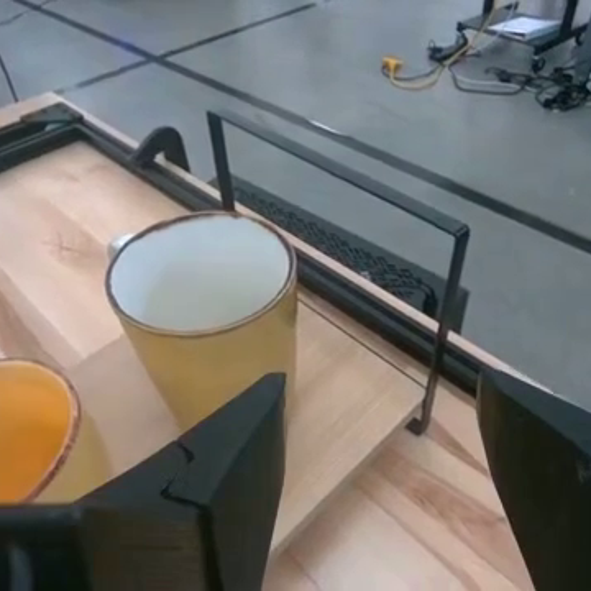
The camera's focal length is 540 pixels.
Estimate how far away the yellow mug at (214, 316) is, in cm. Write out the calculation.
True span ~ 8.1 cm
Edges: (125, 332), (295, 302)
Span in pixels = sqrt((295 - 125)**2 + (332 - 302)**2) = 173 px
Distance = focal length * true span / span in pixels = 540 * 8.1 / 173 = 25.3 cm
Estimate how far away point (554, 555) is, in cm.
7.7
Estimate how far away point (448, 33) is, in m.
3.26
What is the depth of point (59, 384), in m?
0.23
